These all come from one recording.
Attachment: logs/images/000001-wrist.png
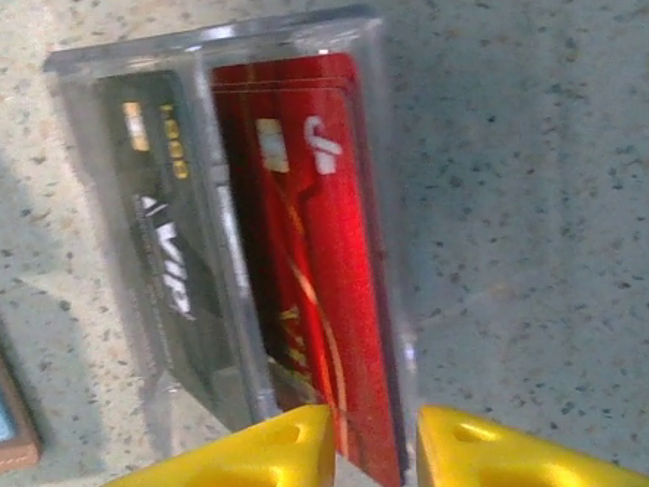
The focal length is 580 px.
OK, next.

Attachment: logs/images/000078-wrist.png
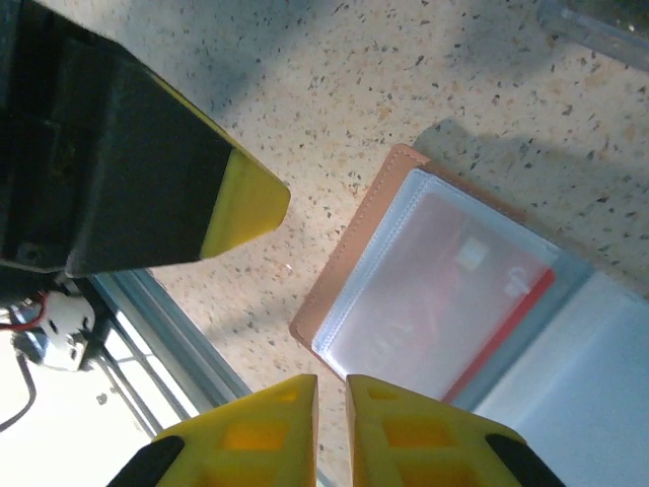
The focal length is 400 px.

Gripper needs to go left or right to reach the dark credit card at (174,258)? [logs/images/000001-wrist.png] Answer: left
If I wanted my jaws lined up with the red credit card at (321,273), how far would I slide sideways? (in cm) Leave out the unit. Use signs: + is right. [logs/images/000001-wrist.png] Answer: -1.1
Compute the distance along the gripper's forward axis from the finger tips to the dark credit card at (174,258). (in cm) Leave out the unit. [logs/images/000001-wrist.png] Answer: 5.0
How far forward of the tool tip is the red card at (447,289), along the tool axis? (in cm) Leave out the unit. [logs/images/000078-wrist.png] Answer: 6.0
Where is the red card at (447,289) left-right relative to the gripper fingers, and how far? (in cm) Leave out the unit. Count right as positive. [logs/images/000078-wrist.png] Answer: 4.4
